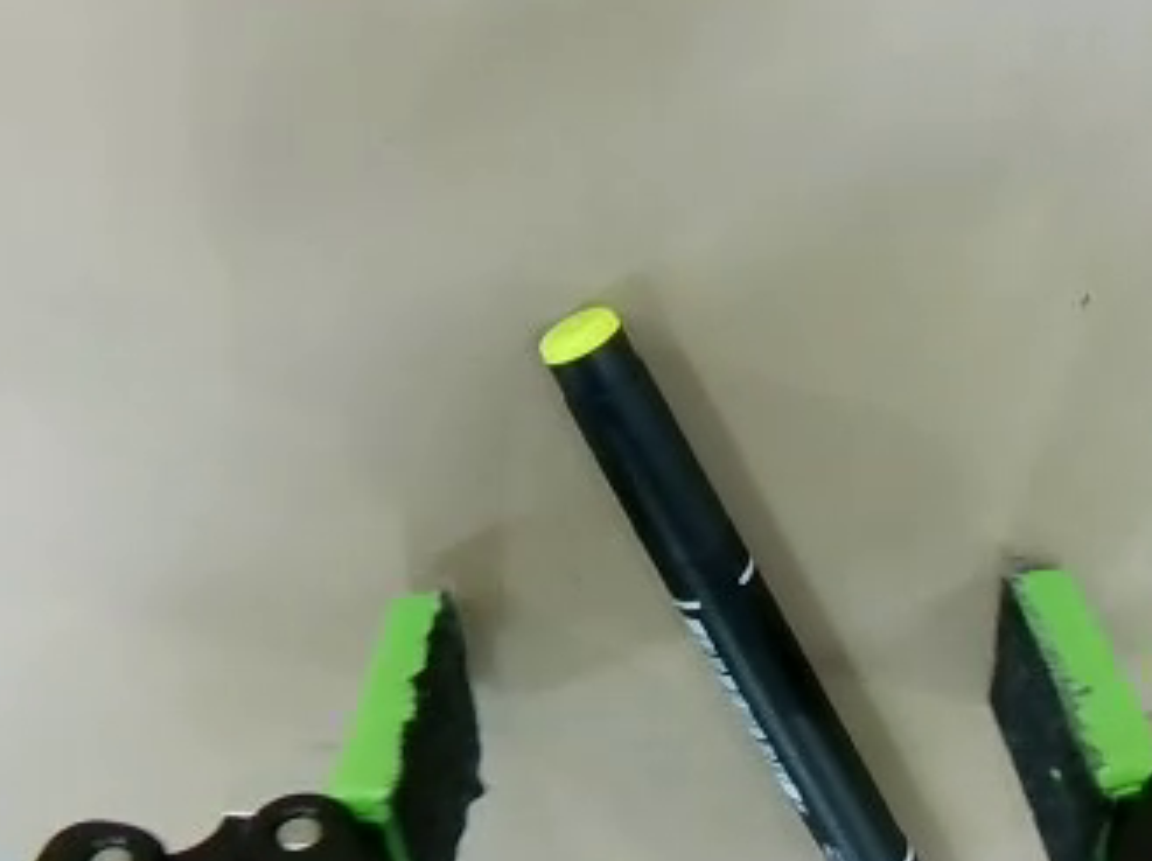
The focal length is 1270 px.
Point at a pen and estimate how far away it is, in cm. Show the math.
Pixel: (733, 673)
Opposite edges: (736, 704), (810, 663)
Span in pixels = √((810 − 736)² + (704 − 663)²) = 85 px
Real span ≈ 1.0 cm
Distance = focal length × real span / span in pixels = 1270 × 1.0 / 85 = 14.9 cm
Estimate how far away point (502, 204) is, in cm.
13.6
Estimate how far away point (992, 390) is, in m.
0.138
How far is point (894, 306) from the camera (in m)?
0.136
